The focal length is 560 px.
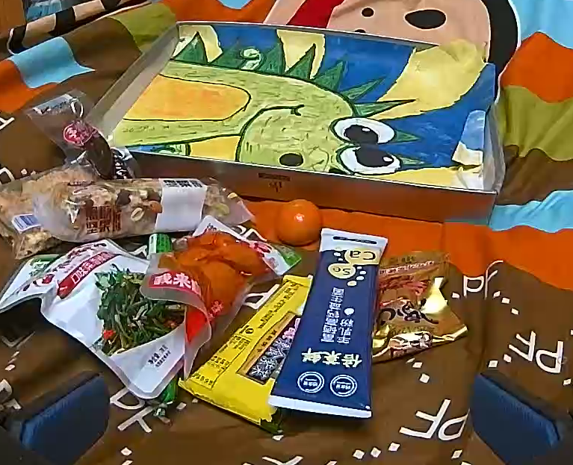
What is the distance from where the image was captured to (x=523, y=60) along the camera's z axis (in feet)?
1.70

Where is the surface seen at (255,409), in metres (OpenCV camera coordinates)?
(-0.015, 0.083, 0.253)

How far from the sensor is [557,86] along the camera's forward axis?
19.35 inches

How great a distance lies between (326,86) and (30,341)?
391mm

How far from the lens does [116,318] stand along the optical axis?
27.3 cm

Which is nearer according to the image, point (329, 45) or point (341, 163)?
point (341, 163)

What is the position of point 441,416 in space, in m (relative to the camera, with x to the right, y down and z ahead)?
(0.073, 0.087, 0.248)

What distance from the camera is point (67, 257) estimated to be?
0.30m

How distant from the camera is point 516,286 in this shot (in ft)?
0.97

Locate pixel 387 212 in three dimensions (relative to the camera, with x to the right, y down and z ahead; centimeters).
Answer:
(7.4, -1.5, 40.5)

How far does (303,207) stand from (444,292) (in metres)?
0.12

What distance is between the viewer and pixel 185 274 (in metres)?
0.27

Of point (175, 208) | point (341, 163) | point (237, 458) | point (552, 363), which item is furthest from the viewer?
point (341, 163)

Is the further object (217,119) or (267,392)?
(217,119)

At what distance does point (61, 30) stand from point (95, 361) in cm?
51.1

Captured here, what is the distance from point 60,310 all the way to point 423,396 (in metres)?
0.18

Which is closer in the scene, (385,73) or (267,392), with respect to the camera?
(267,392)

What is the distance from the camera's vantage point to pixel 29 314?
29.0cm

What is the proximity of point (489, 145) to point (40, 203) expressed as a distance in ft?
1.15

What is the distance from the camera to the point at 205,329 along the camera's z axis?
0.27 m

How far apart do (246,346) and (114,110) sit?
314 mm

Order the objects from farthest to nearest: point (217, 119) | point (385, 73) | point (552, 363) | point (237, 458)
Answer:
1. point (385, 73)
2. point (217, 119)
3. point (552, 363)
4. point (237, 458)

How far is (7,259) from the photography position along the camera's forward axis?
1.130 feet
